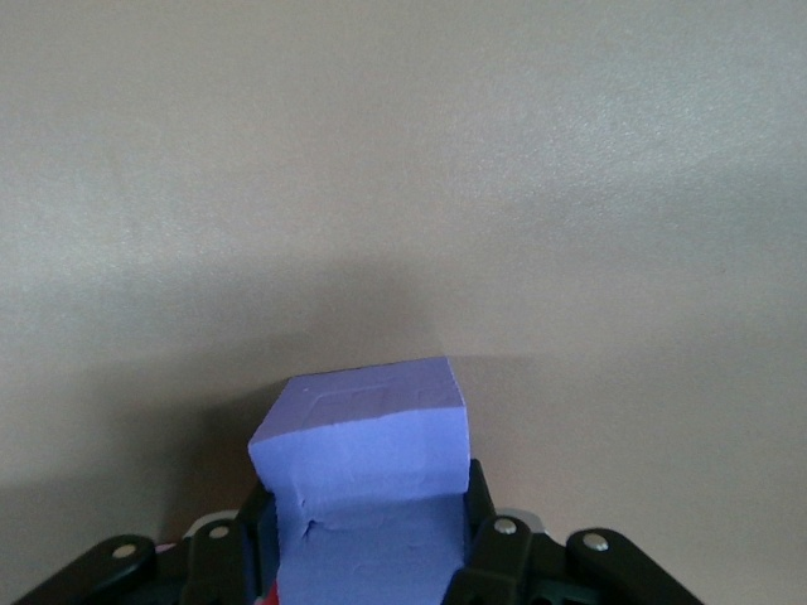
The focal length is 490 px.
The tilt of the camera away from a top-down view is 9°.
